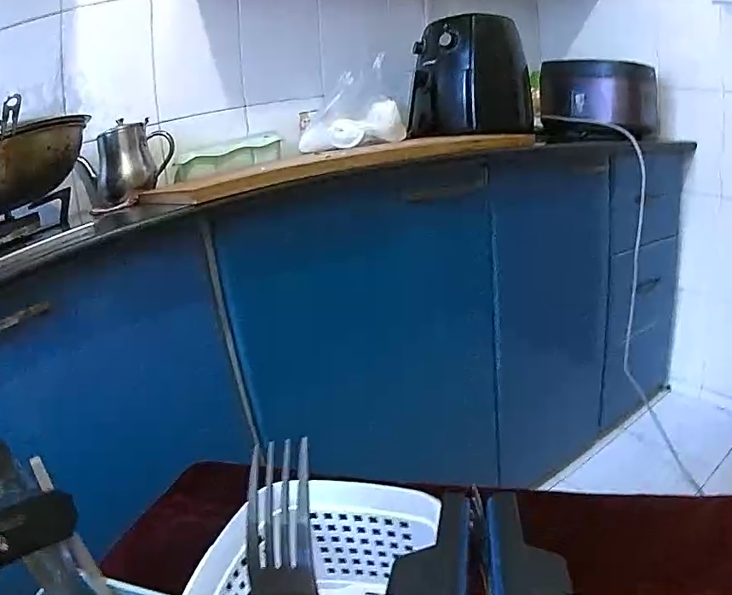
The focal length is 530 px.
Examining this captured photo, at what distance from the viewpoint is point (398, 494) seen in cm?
28.1

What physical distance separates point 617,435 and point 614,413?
6.6 centimetres

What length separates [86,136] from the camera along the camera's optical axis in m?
0.92

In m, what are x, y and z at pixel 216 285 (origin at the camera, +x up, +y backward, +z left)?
(0.018, -0.640, 0.188)

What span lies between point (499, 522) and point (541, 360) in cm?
98.5

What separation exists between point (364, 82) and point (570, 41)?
32.95 inches

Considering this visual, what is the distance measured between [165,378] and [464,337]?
1.653 ft

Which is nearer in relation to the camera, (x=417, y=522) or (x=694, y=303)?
(x=417, y=522)

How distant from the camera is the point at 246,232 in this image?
2.109ft

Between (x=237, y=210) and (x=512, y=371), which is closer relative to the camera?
(x=237, y=210)

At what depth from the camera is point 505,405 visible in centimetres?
99.0

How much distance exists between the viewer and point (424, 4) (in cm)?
126.7

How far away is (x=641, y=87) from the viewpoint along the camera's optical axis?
3.618 ft

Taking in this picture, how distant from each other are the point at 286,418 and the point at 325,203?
0.986ft

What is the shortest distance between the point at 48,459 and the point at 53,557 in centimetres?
45.7

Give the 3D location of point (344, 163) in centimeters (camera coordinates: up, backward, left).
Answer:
(17.6, -67.3, 3.2)

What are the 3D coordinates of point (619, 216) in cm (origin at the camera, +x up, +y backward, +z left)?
(19.8, -107.8, -56.4)

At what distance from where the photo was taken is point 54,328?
0.53 m

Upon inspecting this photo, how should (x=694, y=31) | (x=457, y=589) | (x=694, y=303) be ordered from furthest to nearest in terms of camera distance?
(x=694, y=303)
(x=694, y=31)
(x=457, y=589)

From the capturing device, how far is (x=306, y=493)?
15.3 centimetres

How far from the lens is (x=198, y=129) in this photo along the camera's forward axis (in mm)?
1055

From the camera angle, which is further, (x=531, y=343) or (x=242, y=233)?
(x=531, y=343)

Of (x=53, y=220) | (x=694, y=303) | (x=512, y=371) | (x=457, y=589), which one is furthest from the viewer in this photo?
(x=694, y=303)
